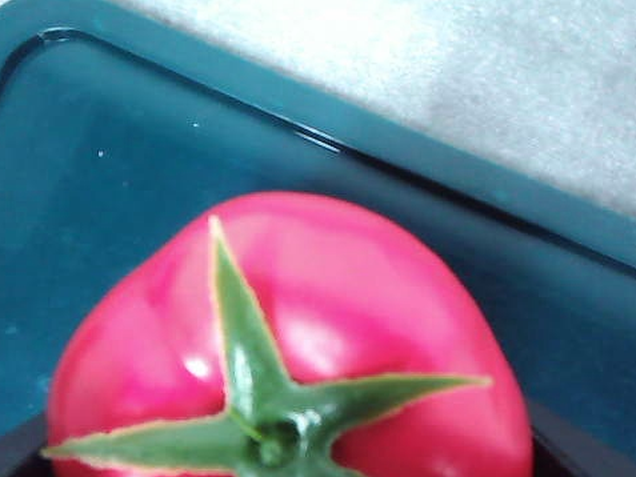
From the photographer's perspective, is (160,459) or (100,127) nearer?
(160,459)

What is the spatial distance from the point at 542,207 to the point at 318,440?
8.7 cm

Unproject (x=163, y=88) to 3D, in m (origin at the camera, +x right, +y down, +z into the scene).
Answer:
(-0.037, -0.036, 0.145)

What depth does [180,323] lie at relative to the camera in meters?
0.075

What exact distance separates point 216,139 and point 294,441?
0.296 ft

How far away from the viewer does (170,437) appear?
69 mm

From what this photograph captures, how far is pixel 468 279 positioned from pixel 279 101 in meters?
0.059

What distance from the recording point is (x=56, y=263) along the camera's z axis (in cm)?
14.1

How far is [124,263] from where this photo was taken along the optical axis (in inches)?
5.53

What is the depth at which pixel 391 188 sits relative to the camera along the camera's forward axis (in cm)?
14.0

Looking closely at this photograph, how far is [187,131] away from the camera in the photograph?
5.65 inches

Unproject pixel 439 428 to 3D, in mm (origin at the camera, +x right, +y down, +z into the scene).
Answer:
(14, 23, 71)

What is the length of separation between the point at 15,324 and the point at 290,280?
9.5 centimetres

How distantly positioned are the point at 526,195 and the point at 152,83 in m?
0.091

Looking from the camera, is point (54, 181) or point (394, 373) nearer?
point (394, 373)

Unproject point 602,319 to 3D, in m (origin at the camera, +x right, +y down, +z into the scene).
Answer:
(0.062, 0.018, 0.134)

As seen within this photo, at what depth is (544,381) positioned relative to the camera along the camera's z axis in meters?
0.133

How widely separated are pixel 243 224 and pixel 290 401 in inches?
0.98

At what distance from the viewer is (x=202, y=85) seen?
142 mm

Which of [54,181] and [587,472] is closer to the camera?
[587,472]

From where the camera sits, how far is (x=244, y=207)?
0.084 metres
